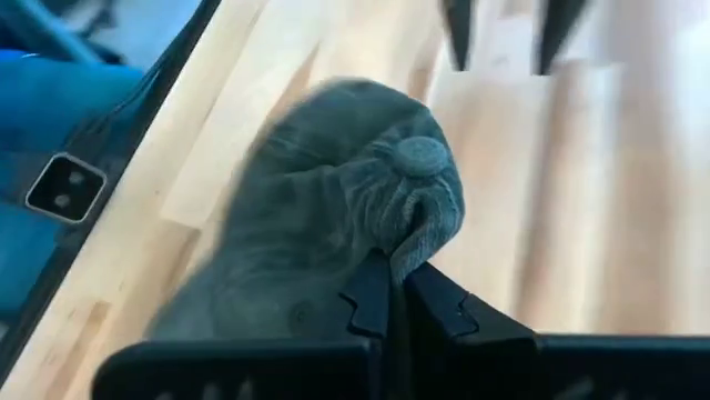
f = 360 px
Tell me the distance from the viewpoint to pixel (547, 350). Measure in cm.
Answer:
3.6 centimeters.
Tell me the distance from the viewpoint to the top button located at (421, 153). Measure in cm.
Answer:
10.9 centimeters.
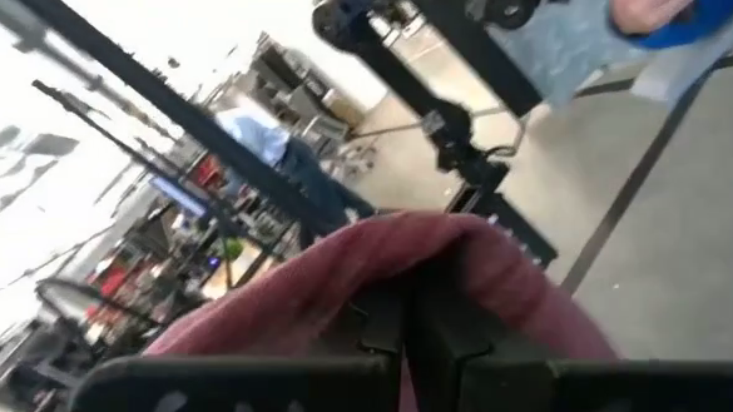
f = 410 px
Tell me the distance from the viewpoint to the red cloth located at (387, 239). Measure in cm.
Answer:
8.5 centimeters.
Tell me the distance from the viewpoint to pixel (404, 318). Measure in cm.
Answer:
7.8 centimeters.
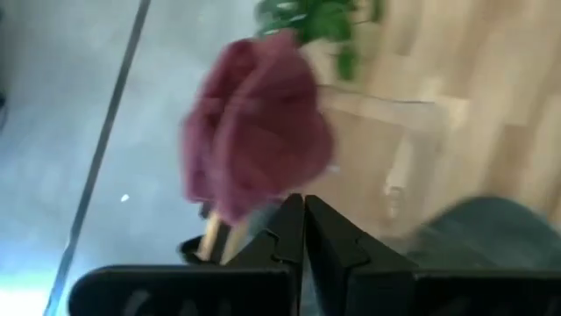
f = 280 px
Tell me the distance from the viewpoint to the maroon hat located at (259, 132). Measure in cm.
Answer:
27.2 centimeters.
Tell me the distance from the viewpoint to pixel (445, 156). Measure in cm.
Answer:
39.6 centimeters.
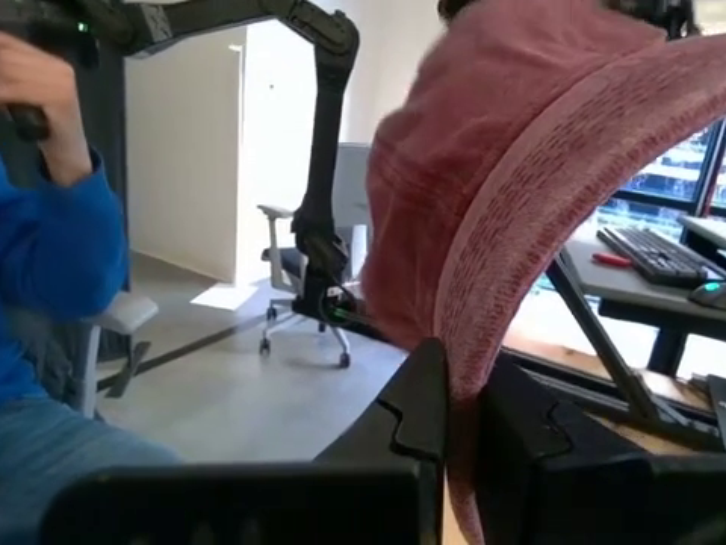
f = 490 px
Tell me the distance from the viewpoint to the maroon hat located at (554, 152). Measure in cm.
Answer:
7.8 centimeters.
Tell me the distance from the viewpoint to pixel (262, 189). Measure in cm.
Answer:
302.2 centimeters.
